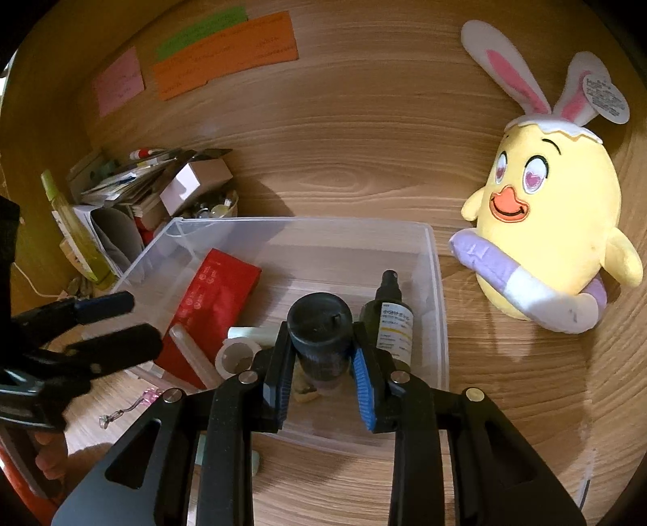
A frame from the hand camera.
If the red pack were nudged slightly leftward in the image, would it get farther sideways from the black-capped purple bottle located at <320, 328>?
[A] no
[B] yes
B
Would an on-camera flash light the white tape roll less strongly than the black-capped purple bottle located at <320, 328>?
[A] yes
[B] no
A
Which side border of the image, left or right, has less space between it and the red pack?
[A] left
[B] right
A
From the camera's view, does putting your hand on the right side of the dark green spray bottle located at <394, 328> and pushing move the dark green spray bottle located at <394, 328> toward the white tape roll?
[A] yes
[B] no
A
